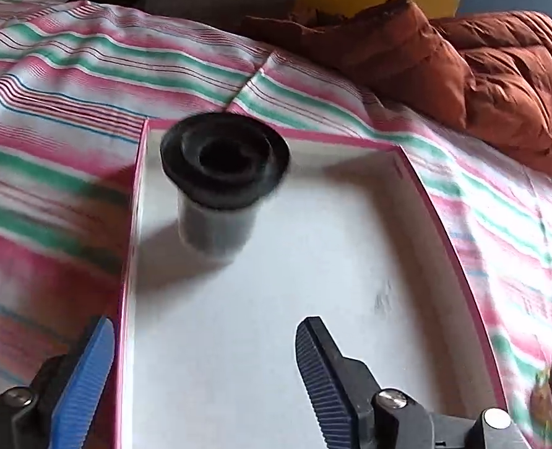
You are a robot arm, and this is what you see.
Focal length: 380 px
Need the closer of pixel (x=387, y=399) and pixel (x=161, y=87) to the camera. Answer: pixel (x=387, y=399)
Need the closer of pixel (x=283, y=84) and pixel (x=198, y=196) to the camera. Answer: pixel (x=198, y=196)
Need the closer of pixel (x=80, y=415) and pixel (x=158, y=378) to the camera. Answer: pixel (x=80, y=415)
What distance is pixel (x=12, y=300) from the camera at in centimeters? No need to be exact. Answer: roughly 16 centimetres
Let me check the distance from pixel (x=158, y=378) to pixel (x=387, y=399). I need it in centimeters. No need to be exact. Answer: roughly 12 centimetres
